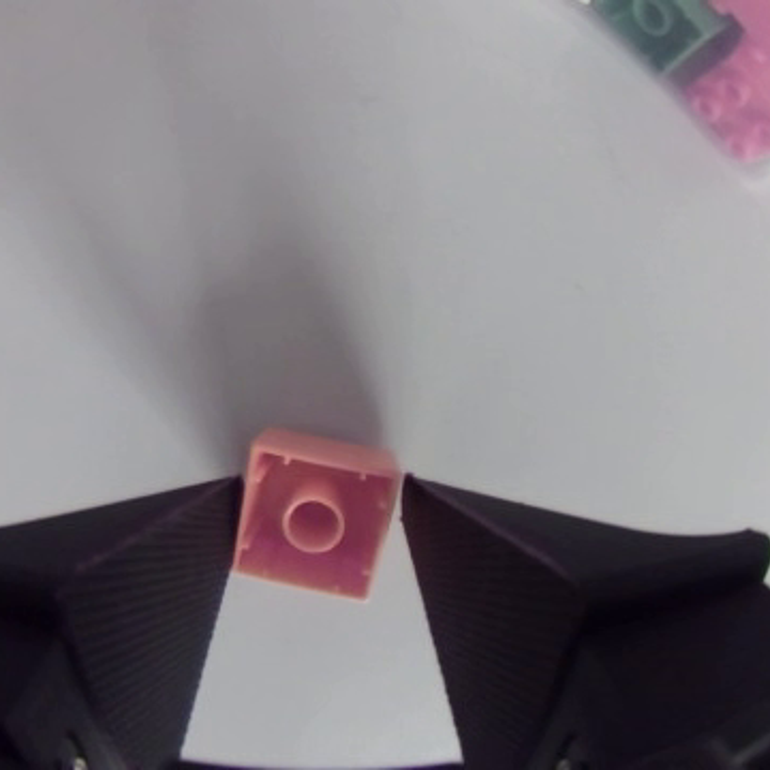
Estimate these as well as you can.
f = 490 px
> Give me the depth of the pink brick near (321, 484).
A) 11.5cm
B) 21.6cm
A) 11.5cm
> How far should the jaws open to grab the pink brick near (321, 484)?
A) 3.6cm
B) 1.9cm
A) 3.6cm
